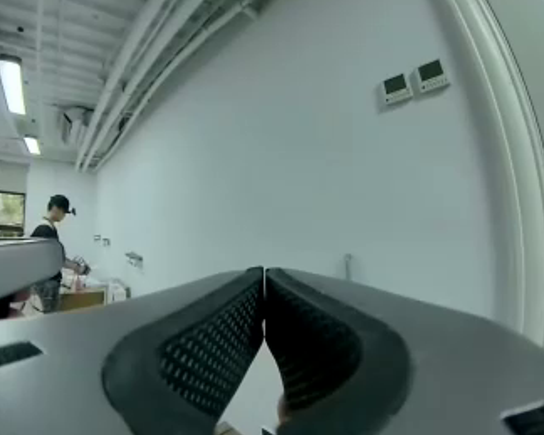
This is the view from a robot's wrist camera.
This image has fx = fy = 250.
which nearer the point at (113, 187) or the mop handle @ (348, 271)	the mop handle @ (348, 271)
nearer to lens (the point at (360, 0) / the point at (133, 128))	the point at (360, 0)
depth of the point at (111, 110)	2.18 m
the point at (234, 190) depth from viewpoint	1.28 m
range to the point at (73, 96)	2.35 m
